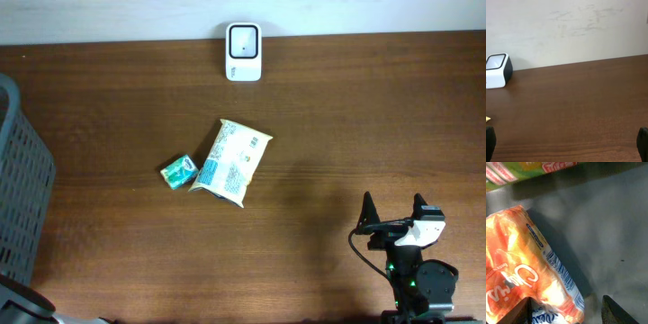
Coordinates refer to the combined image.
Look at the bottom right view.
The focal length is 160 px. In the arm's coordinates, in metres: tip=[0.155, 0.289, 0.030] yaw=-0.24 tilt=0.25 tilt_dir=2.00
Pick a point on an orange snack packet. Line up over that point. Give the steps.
Orange snack packet: pixel (505, 273)
Spot straight below the gripper: (566, 304)
Gap right in the picture ≈ -0.029 m
Gap up in the picture ≈ 0.026 m
Picture right, in the arm's axes = (cos(yaw), sin(yaw)) = (cos(-0.24), sin(-0.24)) = (0.971, -0.238)
Picture up, in the arm's axes = (-sin(yaw), cos(yaw)) = (0.238, 0.971)
Move = gap right × picture right + gap up × picture up = -0.029 × (0.971, -0.238) + 0.026 × (0.238, 0.971) = (-0.022, 0.032) m
Goal = tip + move = (0.155, 0.289) + (-0.022, 0.032) = (0.133, 0.321) m
Distance to move = √((-0.022)² + 0.032²) = 0.039 m
Lined up to begin with (within 0.02 m)? 0.039 ≥ 0.02, so no
